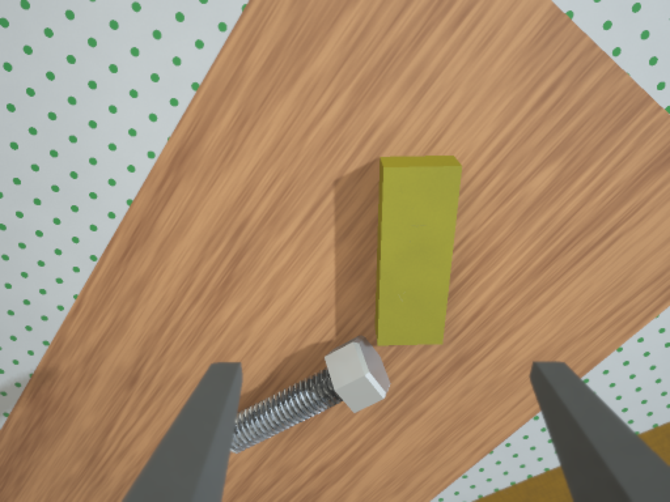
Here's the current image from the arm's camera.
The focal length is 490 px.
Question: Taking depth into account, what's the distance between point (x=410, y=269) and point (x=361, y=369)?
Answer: 53 millimeters

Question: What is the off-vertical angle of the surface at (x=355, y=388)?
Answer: 89°

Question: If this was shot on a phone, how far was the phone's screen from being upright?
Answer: 62°

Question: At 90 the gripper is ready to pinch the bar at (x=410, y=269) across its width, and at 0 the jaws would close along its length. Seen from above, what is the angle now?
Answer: 90°

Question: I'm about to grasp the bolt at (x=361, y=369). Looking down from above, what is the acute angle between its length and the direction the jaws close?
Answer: 32°

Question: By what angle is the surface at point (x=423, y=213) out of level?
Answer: 0°

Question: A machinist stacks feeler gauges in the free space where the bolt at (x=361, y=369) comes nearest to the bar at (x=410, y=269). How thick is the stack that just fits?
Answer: 7 millimeters

